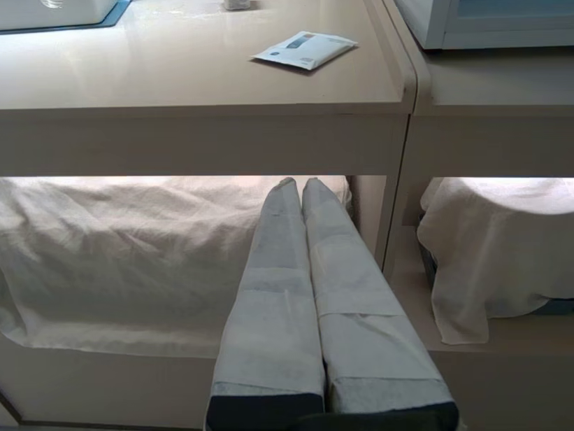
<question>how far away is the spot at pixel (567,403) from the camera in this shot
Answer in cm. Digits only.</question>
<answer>95.5</answer>
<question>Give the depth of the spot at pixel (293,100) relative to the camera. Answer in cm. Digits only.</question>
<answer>53.0</answer>
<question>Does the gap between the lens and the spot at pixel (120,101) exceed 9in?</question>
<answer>yes</answer>
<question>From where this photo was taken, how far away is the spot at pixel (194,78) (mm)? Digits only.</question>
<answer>584</answer>
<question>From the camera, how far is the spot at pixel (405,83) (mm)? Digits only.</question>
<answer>509</answer>
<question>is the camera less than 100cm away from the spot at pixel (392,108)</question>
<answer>yes</answer>
